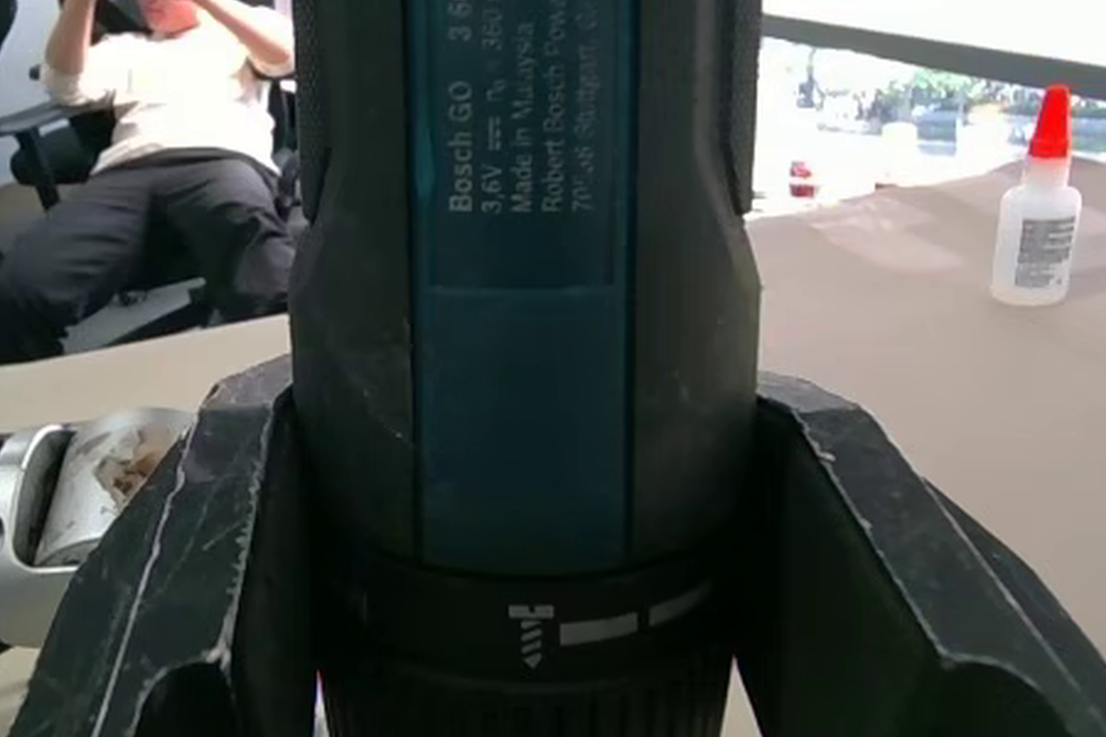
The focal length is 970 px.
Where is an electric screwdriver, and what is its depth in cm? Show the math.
Pixel: (527, 291)
Edge pixels: (296, 280), (755, 280)
Span in pixels = 755 − 296 = 459 px
Actual span ≈ 3.4 cm
Depth = focal length × actual span / span in pixels = 970 × 3.4 / 459 = 7.2 cm
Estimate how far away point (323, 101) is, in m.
0.067
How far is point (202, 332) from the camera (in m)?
0.619
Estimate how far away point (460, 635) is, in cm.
7.1
